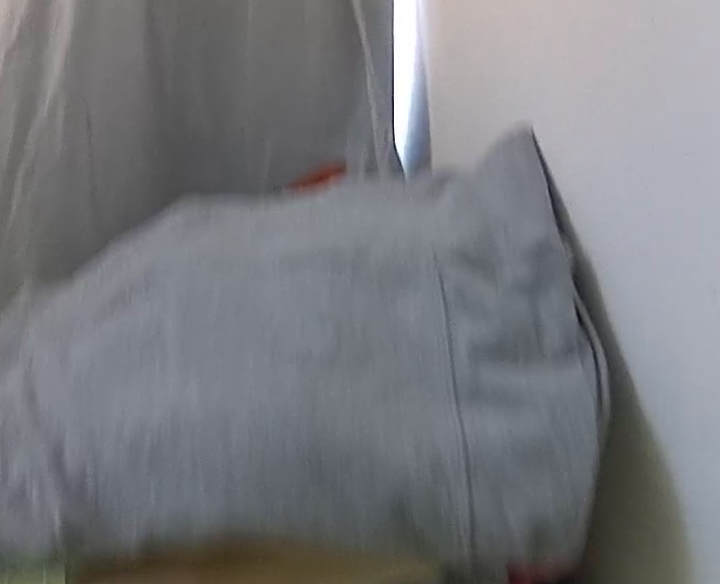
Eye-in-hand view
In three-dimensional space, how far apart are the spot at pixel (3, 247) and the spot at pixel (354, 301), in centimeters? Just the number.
28.3

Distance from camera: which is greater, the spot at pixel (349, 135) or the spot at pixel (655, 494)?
spot at pixel (349, 135)

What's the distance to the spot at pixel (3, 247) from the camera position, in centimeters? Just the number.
50.1

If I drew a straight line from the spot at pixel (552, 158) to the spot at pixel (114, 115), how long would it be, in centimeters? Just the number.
30.1

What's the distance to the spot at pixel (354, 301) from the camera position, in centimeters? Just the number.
38.0

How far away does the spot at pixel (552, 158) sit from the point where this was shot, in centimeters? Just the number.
42.0

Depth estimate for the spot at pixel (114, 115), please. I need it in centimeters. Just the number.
51.3

